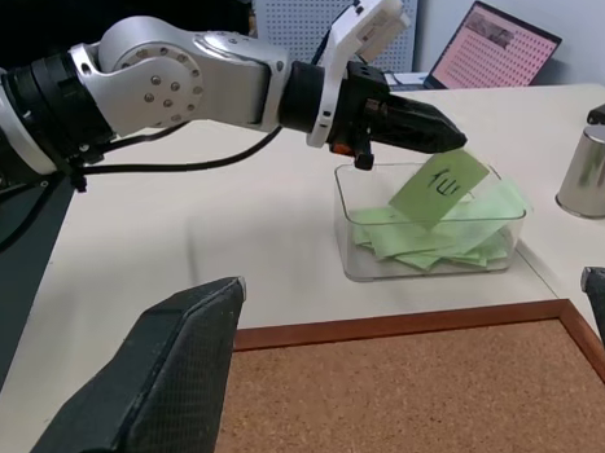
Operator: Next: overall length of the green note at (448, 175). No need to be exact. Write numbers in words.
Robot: seven centimetres
